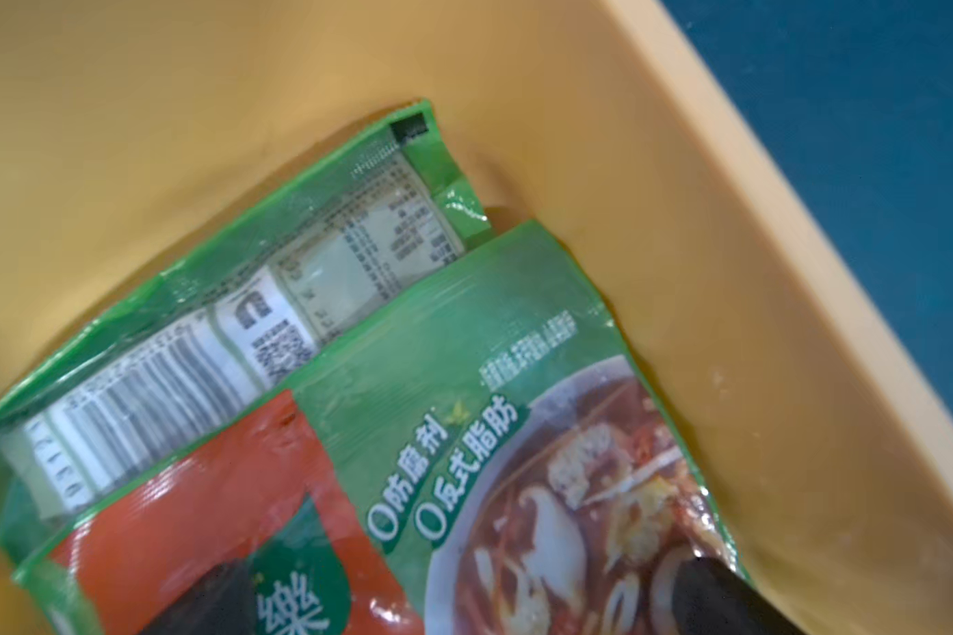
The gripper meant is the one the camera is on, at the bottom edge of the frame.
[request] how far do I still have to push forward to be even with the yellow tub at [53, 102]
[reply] The yellow tub is 1.6 cm ahead.
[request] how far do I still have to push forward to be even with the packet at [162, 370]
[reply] The packet at [162, 370] is 1.6 cm ahead.
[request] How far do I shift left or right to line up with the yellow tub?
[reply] Estimate: 6.4 cm left.
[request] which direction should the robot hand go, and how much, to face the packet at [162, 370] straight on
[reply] It needs 6.0 cm left and 4.0 cm up.
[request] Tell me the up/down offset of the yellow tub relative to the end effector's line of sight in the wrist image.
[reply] About 8.5 cm up.
